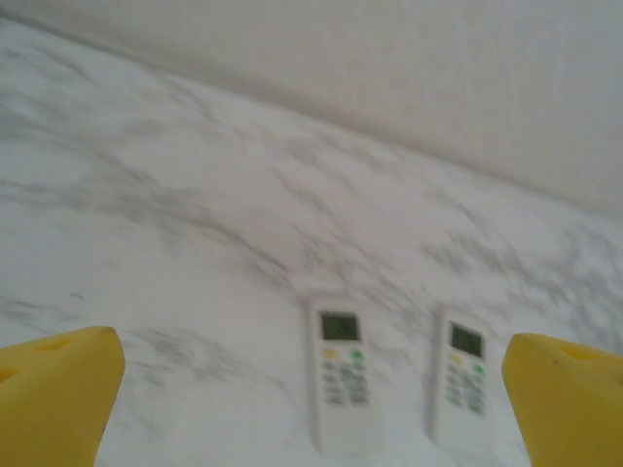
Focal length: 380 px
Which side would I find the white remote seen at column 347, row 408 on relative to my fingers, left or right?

From what I can see, right.

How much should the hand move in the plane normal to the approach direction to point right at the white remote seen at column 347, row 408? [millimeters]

Move 28 millimeters to the right and 220 millimeters down.

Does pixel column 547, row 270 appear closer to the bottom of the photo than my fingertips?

No.

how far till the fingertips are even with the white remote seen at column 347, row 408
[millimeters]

Something like 141 millimeters.

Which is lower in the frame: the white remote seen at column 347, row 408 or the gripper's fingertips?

The white remote seen at column 347, row 408 is lower in the frame.

